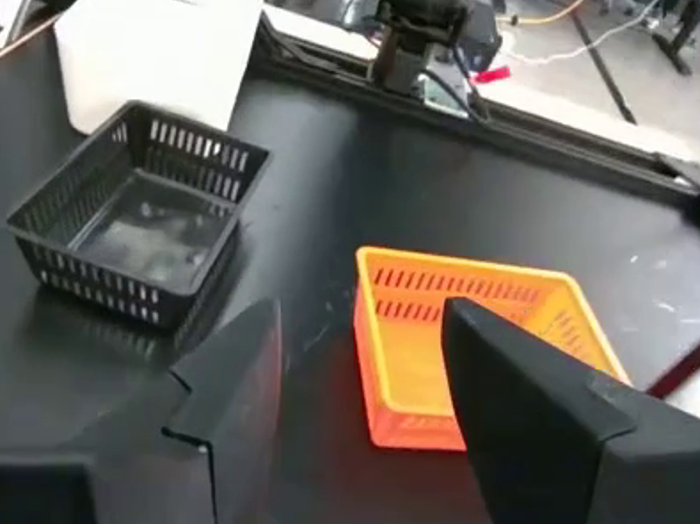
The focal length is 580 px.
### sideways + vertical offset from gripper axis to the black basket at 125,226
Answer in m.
left 0.145 m and down 0.077 m

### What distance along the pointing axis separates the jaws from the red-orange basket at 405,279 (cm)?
around 24.2 cm

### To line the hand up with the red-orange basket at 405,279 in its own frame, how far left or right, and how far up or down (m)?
right 0.043 m and down 0.101 m

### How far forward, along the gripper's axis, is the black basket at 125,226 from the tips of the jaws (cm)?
around 27.7 cm

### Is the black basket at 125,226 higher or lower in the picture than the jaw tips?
higher

